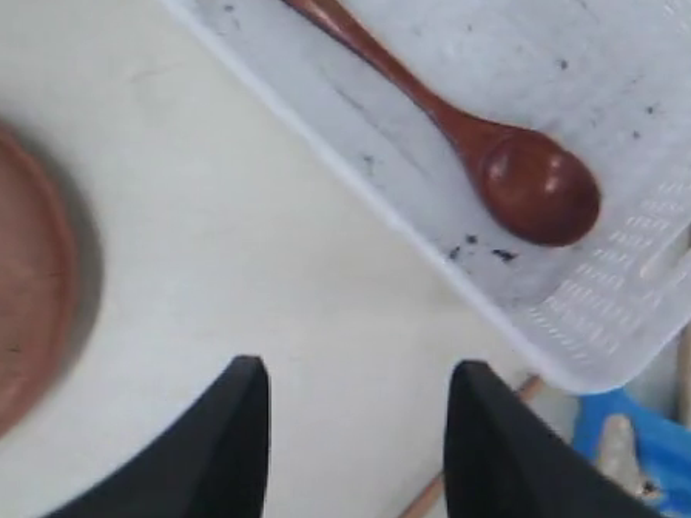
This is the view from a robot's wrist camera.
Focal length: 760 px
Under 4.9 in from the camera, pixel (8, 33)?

no

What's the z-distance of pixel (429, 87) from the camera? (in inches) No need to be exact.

12 in

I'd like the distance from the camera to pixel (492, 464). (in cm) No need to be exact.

9 cm

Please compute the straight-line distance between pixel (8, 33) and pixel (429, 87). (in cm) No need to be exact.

17 cm

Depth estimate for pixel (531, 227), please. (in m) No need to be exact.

0.30 m

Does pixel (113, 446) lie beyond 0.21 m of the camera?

yes

